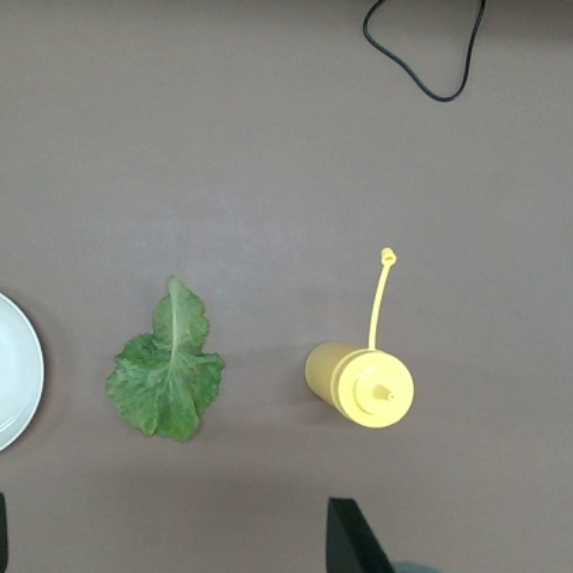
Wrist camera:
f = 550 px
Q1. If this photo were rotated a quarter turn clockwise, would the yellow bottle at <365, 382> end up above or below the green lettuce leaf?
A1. Below

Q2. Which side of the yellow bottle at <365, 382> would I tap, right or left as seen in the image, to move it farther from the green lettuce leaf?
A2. Left

